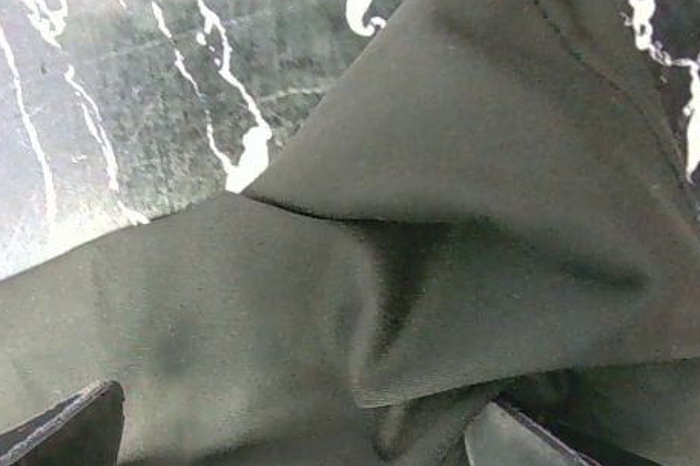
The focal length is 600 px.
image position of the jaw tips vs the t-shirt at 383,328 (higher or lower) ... lower
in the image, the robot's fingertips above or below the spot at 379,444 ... above
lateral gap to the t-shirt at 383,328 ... 2.1 centimeters right
